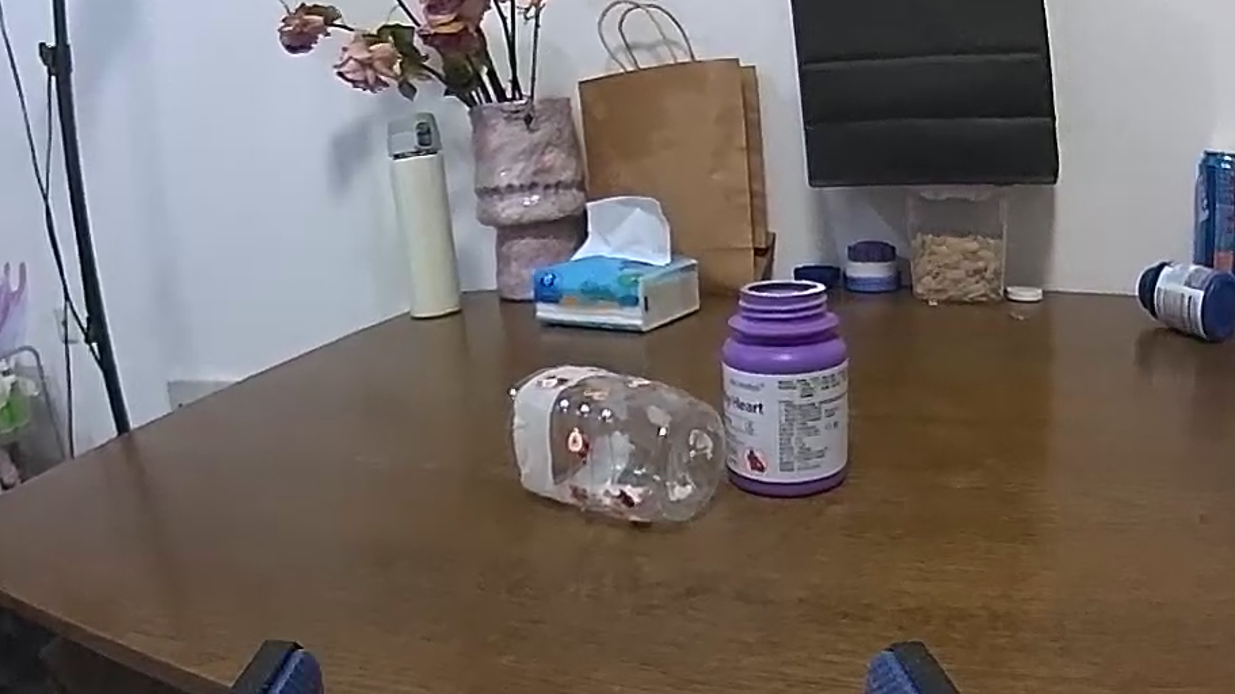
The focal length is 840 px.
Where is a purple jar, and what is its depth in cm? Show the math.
Position in the image: (784, 361)
Edges: (784, 281), (784, 495)
Size in the image = 495 - 281 = 214 px
Real size ≈ 10.2 cm
Depth = focal length × real size / size in the image = 840 × 10.2 / 214 = 40.0 cm
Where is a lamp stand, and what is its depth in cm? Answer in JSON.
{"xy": [76, 183], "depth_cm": 94.0}
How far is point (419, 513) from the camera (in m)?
0.426
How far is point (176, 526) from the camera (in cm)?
43.7
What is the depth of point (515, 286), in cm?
97.1
